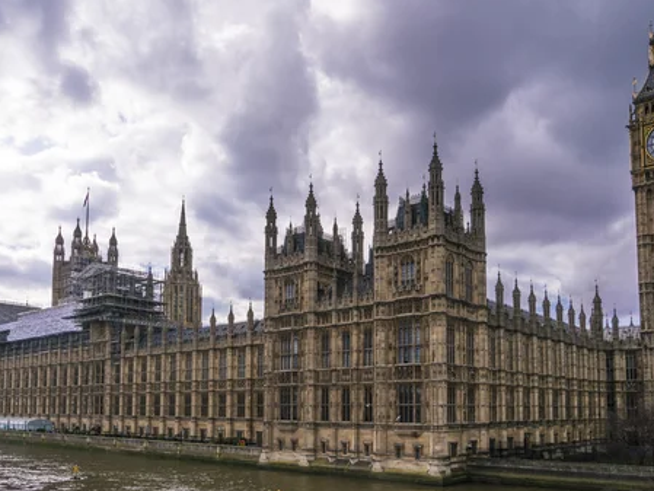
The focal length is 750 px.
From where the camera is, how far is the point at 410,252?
68457 millimetres

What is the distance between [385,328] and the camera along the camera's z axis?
226ft

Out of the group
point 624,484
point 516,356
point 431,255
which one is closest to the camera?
point 624,484

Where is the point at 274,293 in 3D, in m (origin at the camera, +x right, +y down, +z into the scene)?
(-5.55, 5.11, 80.02)

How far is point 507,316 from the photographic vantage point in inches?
3039

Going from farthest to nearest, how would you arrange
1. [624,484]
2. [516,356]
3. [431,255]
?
[516,356] → [431,255] → [624,484]

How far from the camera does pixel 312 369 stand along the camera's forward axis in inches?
2938

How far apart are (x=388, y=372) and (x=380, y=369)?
762 mm

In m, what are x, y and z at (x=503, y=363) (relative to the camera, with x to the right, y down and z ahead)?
(17.42, 11.67, 74.42)

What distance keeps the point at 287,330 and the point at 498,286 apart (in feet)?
72.9

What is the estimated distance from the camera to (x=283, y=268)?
3117 inches

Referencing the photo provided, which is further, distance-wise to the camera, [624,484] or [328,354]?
[328,354]

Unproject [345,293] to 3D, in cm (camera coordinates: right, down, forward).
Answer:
(186, 471, 7372)

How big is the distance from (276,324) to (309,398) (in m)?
9.43

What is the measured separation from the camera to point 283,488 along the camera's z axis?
61353 millimetres

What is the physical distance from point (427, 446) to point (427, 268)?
1520 centimetres

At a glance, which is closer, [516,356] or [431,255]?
[431,255]

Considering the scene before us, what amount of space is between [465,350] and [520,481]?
12414mm

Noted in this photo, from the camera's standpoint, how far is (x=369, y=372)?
70.0 metres

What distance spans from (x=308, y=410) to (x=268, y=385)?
6604mm

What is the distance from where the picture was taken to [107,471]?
75.5 meters

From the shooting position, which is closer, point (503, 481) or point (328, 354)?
point (503, 481)

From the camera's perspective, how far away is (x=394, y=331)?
225 feet
